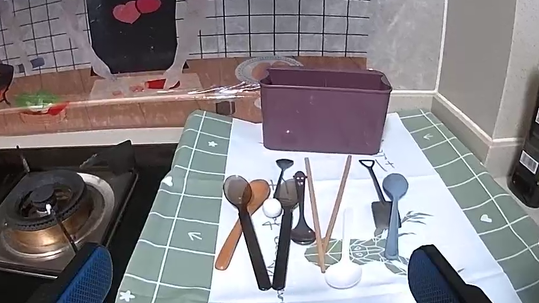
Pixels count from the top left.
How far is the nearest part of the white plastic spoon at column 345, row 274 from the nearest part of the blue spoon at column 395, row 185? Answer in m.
0.031
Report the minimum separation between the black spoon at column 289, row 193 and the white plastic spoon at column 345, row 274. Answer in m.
0.037
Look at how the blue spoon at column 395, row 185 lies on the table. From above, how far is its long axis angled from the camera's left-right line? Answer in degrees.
76
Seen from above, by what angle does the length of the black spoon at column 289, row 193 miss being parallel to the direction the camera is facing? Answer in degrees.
9
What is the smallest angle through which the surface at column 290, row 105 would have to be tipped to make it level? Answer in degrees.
86
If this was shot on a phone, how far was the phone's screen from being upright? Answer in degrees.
30
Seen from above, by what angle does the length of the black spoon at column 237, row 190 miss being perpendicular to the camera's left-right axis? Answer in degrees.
19
